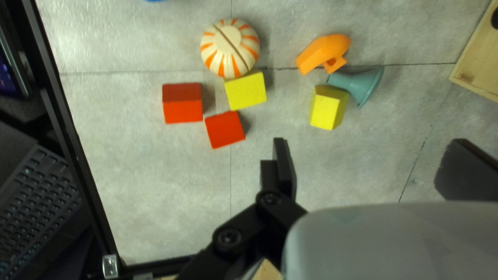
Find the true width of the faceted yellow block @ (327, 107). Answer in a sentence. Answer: I'd say 1.6 inches.
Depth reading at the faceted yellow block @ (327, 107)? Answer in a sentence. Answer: It's 12.4 inches away.
